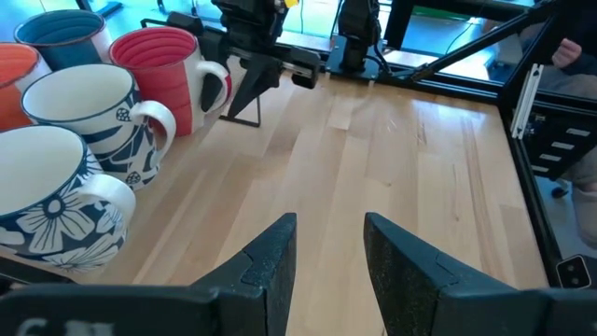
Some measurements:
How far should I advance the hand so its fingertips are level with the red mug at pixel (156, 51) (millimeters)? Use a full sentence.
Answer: Ignoring sideways offset, the red mug at pixel (156, 51) is ahead of the fingertips along the gripper's axis by 273 millimeters.
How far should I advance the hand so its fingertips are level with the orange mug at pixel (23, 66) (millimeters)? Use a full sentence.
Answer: Ignoring sideways offset, the orange mug at pixel (23, 66) is ahead of the fingertips along the gripper's axis by 195 millimeters.
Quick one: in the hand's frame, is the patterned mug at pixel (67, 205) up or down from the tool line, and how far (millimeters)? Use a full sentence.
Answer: In the tool frame, the vertical correction needed to align with the patterned mug at pixel (67, 205) is 34 millimeters down.
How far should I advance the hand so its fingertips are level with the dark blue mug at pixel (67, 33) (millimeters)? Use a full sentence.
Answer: Ignoring sideways offset, the dark blue mug at pixel (67, 33) is ahead of the fingertips along the gripper's axis by 280 millimeters.
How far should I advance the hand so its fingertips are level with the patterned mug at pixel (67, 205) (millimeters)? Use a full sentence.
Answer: Ignoring sideways offset, the patterned mug at pixel (67, 205) is ahead of the fingertips along the gripper's axis by 82 millimeters.
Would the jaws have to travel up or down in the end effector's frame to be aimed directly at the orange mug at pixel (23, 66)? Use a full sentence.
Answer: For pointing at the orange mug at pixel (23, 66), the required vertical shift in the gripper frame is up.
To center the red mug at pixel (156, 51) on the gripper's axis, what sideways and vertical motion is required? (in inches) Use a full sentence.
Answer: The in-plane displacement from the gripper axis to the red mug at pixel (156, 51) amounts to 7.0 inches to the left and 2.6 inches up.
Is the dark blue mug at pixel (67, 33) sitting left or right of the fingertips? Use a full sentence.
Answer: To center on the dark blue mug at pixel (67, 33), the arm must translate left.
